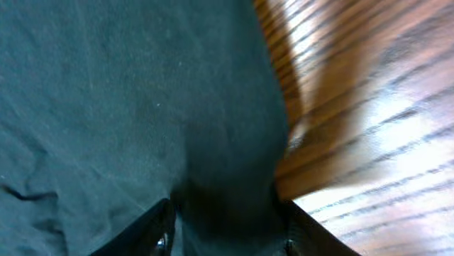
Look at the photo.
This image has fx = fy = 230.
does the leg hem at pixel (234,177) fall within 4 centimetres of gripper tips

yes

